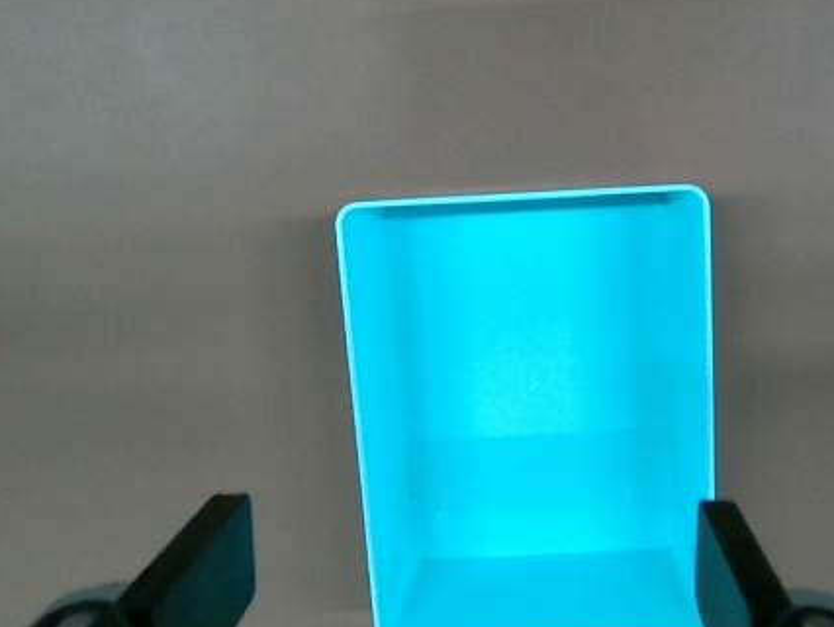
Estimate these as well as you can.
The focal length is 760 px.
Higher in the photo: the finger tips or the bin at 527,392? the bin at 527,392
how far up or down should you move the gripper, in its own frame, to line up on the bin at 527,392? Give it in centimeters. down by 10.7 cm
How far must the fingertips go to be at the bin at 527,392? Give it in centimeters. 42.8 cm
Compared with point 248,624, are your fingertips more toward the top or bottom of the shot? top
